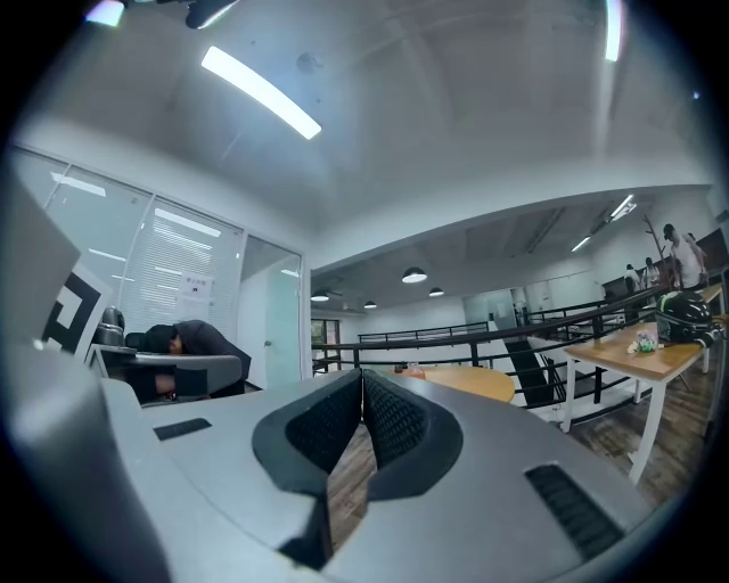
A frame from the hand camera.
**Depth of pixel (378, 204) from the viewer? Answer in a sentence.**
The camera depth at pixel (378, 204) is 220 centimetres.

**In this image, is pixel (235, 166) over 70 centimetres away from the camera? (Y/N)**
Y

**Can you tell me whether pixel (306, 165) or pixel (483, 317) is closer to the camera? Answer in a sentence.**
Of pixel (306, 165) and pixel (483, 317), the shallower in depth is pixel (306, 165).

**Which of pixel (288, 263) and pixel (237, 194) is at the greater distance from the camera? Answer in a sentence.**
When pixel (288, 263) and pixel (237, 194) are compared by camera distance, the farther is pixel (288, 263).

